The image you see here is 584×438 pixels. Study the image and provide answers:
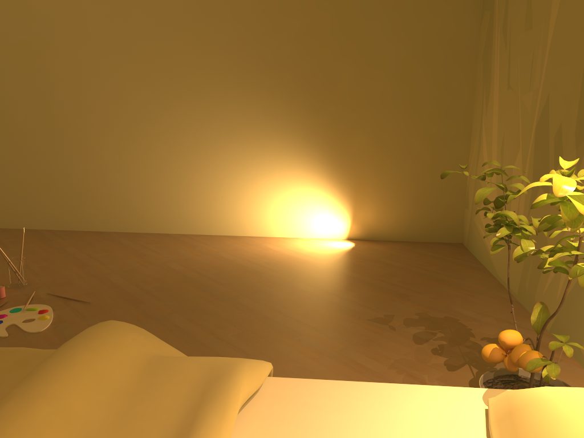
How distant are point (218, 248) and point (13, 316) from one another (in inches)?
59.3

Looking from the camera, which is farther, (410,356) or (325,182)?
(325,182)

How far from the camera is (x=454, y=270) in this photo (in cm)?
323

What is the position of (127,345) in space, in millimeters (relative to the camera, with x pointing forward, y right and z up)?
(1156, -376, -289)

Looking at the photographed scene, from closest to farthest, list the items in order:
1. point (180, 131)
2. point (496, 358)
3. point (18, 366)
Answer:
point (18, 366) → point (496, 358) → point (180, 131)

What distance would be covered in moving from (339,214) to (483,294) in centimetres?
140

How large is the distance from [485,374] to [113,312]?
1770mm

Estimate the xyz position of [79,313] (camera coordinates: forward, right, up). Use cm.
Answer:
(248, -104, -46)

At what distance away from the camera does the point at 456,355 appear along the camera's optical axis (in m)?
2.10

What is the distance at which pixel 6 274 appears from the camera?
9.16 feet

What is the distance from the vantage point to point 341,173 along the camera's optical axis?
3868 mm

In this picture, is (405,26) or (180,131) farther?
(180,131)

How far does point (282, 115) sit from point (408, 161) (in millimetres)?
1011

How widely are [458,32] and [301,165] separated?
146 cm

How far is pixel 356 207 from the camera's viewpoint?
12.8 ft

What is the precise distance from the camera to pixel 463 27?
358 centimetres

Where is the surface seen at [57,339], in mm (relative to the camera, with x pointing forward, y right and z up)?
(2193, -1017, -523)

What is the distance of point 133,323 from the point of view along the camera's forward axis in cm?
237

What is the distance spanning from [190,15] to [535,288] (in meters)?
2.94

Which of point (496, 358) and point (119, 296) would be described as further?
point (119, 296)

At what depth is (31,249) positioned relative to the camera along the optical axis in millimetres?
3575

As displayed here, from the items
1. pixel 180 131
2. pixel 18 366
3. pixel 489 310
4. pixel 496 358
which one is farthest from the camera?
pixel 180 131

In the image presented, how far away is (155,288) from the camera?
2836 mm
